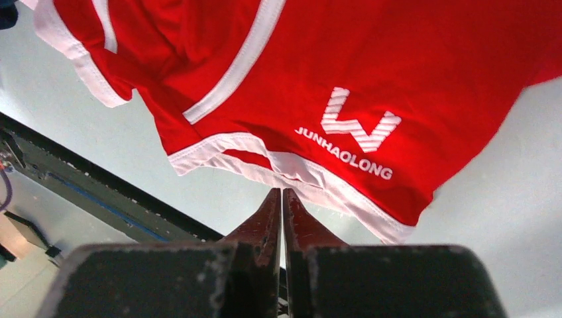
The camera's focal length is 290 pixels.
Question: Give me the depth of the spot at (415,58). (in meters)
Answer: 0.129

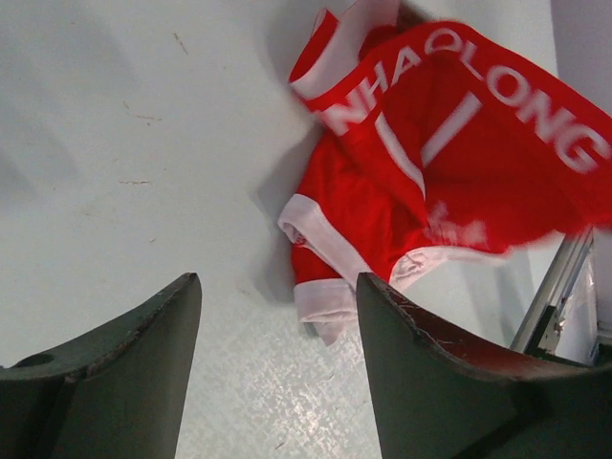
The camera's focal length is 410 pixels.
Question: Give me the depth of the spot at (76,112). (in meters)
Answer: 0.156

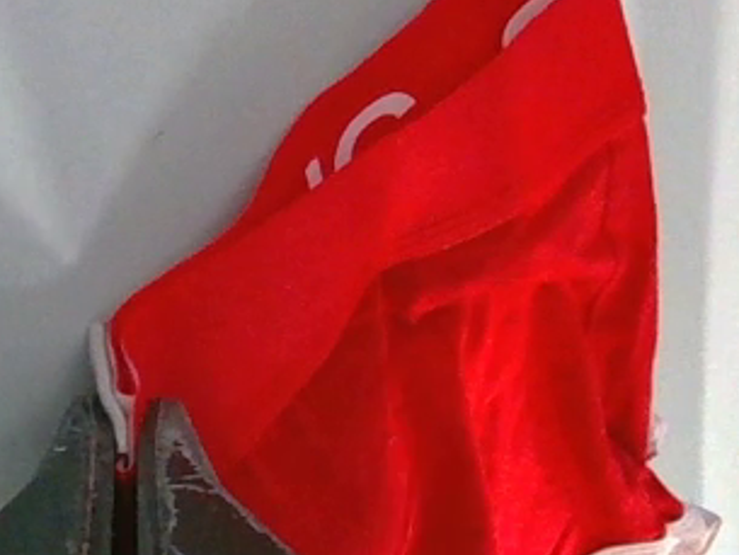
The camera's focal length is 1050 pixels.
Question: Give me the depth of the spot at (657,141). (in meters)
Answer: 0.342

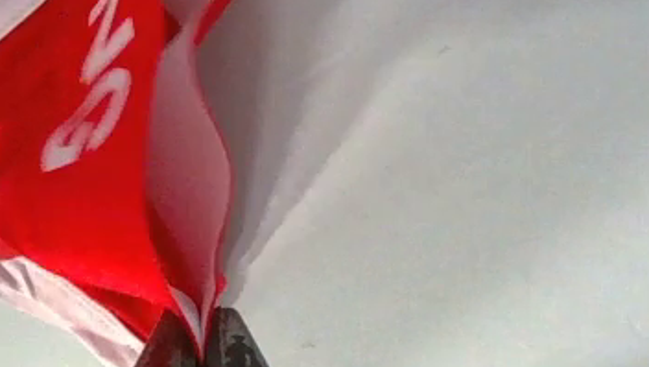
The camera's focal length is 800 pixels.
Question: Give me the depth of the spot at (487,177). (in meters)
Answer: 0.195

